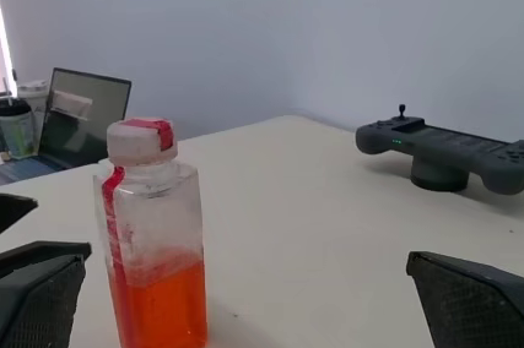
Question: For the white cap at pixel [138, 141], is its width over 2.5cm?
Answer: yes

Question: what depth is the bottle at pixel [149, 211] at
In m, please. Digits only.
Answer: 0.277

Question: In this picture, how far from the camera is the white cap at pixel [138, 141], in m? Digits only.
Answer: 0.278

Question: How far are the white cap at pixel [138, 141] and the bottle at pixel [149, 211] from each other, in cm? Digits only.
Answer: 4.1

